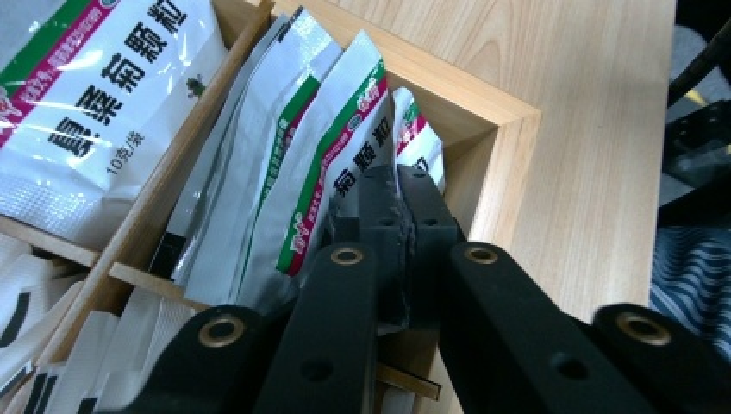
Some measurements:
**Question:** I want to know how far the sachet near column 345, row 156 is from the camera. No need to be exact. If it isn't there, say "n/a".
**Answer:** It's roughly 90 mm from the lens.

